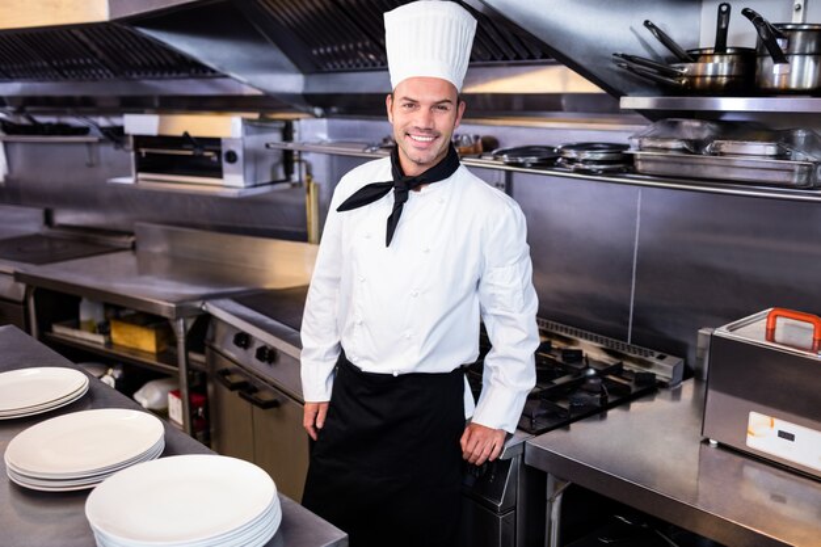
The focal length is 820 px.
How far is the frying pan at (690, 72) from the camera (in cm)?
188.2
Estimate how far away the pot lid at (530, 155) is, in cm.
223.9
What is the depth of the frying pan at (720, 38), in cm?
192.9
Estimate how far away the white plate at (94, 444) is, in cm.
152.6
